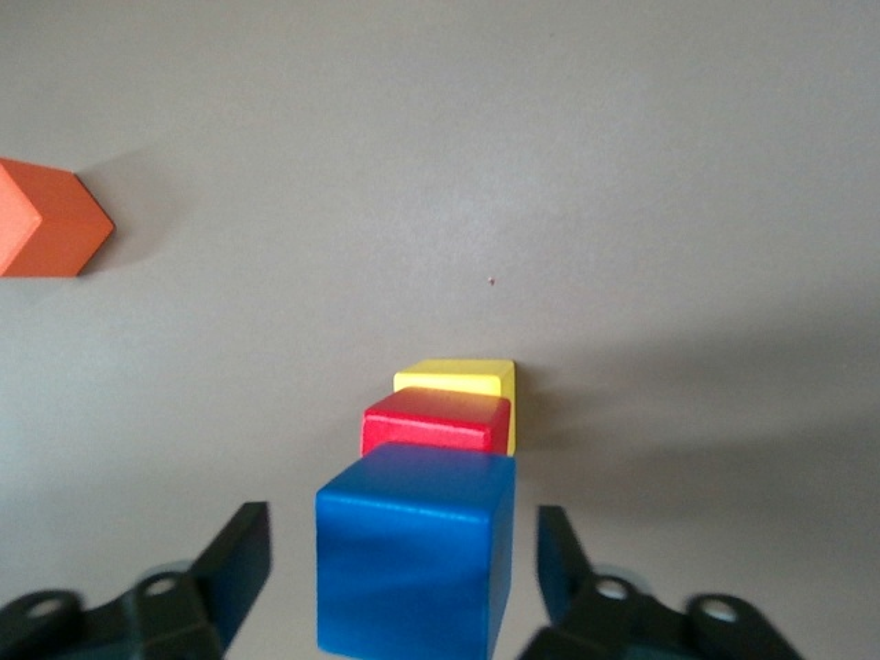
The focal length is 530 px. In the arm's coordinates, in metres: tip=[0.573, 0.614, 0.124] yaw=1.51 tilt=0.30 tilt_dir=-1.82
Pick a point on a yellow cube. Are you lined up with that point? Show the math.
Yellow cube: at (477, 377)
Where the gripper would land: (408, 525)
Offset right in the picture ≈ 0.004 m
Offset up in the picture ≈ 0.035 m
Picture right, in the arm's axes = (cos(yaw), sin(yaw)) = (cos(1.51), sin(1.51)) = (0.061, 0.998)
Picture up, in the arm's axes = (-sin(yaw), cos(yaw)) = (-0.998, 0.061)
Move = offset right × picture right + offset up × picture up = 0.004 × (0.061, 0.998) + 0.035 × (-0.998, 0.061) = (-0.035, 0.006) m
New position = tip + move = (0.573, 0.614) + (-0.035, 0.006) = (0.538, 0.620) m
Length of the move = √((-0.035)² + 0.006²) = 0.036 m
Lined up (within 0.02 m)? 0.036 ≥ 0.02, so no
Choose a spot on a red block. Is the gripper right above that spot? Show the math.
Red block: at (420, 415)
Where the gripper would land: (408, 525)
Offset right in the picture ≈ -0.007 m (measured in the arm's xy plane; from this camera angle, the point appears right of the landing spot)
Offset up in the picture ≈ 0.028 m
Picture right, in the arm's axes = (cos(yaw), sin(yaw)) = (cos(1.51), sin(1.51)) = (0.061, 0.998)
Picture up, in the arm's axes = (-sin(yaw), cos(yaw)) = (-0.998, 0.061)
Move = offset right × picture right + offset up × picture up = -0.007 × (0.061, 0.998) + 0.028 × (-0.998, 0.061) = (-0.028, -0.005) m
New position = tip + move = (0.573, 0.614) + (-0.028, -0.005) = (0.545, 0.609) m
Length of the move = √((-0.028)² + (-0.005)²) = 0.028 m
Lined up (within 0.02 m)? 0.028 ≥ 0.02, so no
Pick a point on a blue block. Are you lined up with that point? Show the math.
Blue block: at (417, 519)
Where the gripper would land: (408, 525)
Offset right in the picture ≈ 0.011 m
Offset up in the picture ≈ 0.013 m
Picture right, in the arm's axes = (cos(yaw), sin(yaw)) = (cos(1.51), sin(1.51)) = (0.061, 0.998)
Picture up, in the arm's axes = (-sin(yaw), cos(yaw)) = (-0.998, 0.061)
Move = offset right × picture right + offset up × picture up = 0.011 × (0.061, 0.998) + 0.013 × (-0.998, 0.061) = (-0.012, 0.012) m
New position = tip + move = (0.573, 0.614) + (-0.012, 0.012) = (0.561, 0.626) m
Length of the move = √((-0.012)² + 0.012²) = 0.017 m
Lined up (within 0.02 m)? 0.017 < 0.02, so yes
